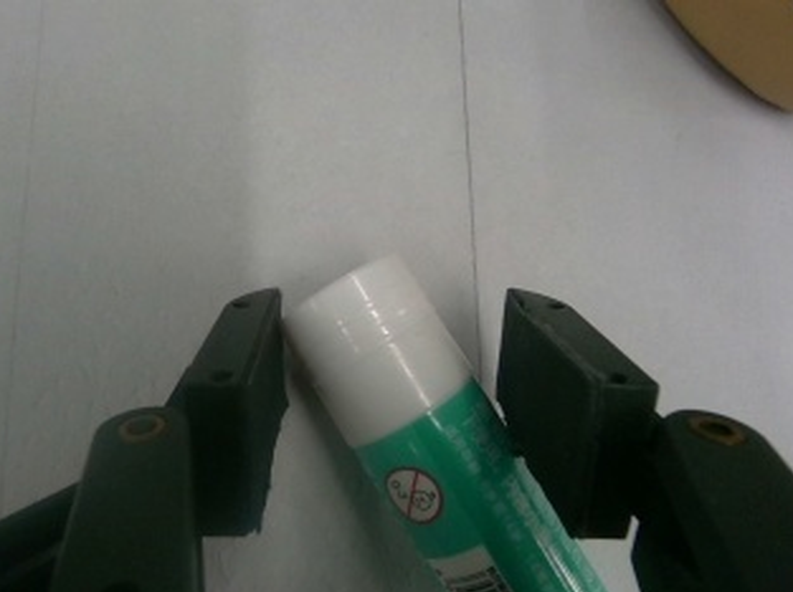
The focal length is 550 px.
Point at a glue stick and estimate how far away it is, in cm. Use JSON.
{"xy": [414, 413], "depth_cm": 7.7}
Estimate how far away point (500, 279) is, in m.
0.118
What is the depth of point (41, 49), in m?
0.111
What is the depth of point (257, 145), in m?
0.113
